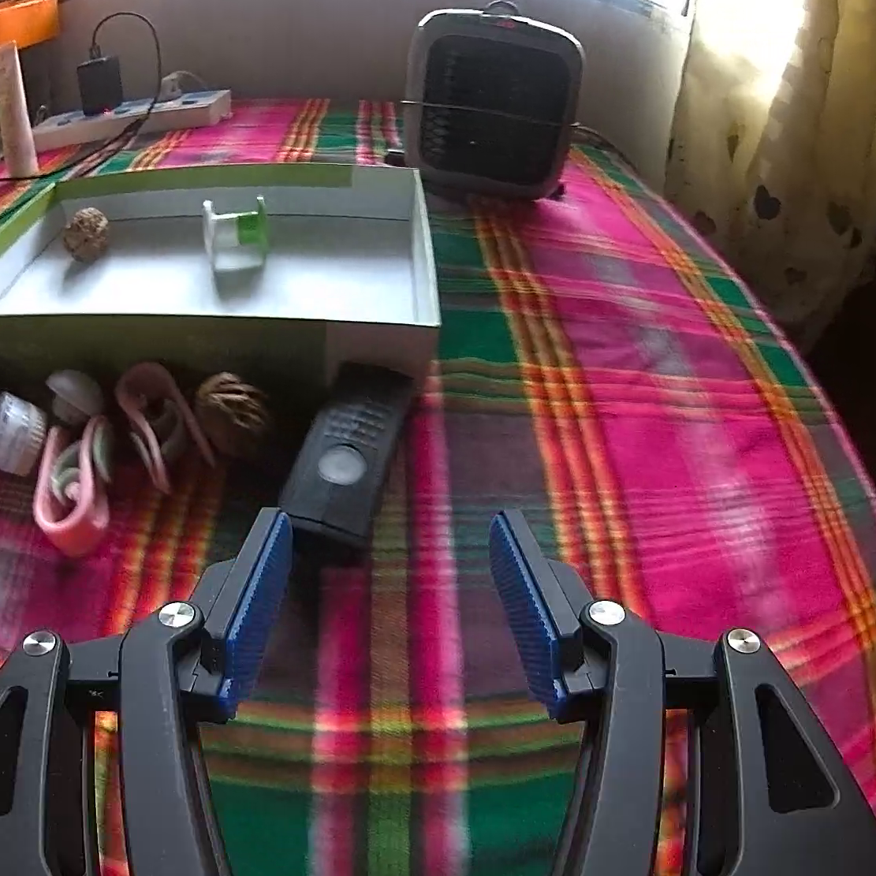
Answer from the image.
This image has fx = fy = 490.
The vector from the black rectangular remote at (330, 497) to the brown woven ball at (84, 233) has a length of 8.3 inches.
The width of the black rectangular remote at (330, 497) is 1.0 inches.
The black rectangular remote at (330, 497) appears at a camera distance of 5.2 inches.
